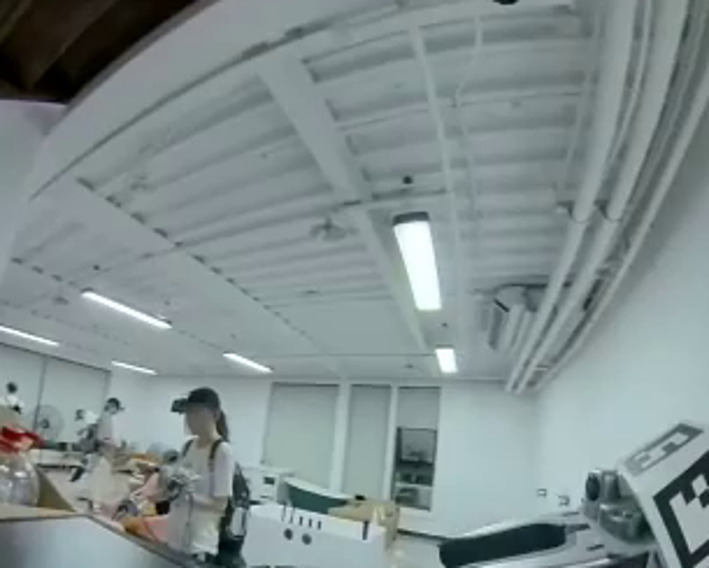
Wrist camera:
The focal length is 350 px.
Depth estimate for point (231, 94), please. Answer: about 1.66 meters
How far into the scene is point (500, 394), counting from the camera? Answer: about 4.36 meters
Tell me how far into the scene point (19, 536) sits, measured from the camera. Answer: about 0.30 meters
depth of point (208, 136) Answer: about 1.88 meters
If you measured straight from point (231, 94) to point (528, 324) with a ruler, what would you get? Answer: about 2.98 meters
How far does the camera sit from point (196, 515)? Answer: about 1.22 meters
